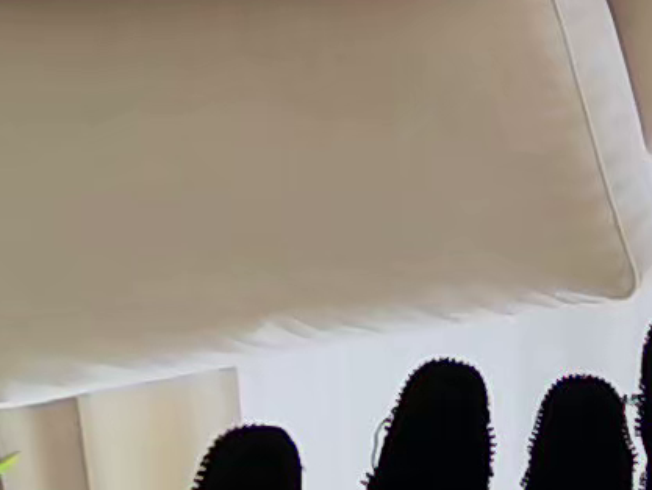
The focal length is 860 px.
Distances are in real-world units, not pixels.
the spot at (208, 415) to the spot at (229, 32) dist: 0.22 m.
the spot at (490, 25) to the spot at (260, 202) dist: 0.17 m.
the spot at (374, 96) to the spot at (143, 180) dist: 0.13 m.
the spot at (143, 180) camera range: 0.51 m.
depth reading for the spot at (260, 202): 0.52 m.
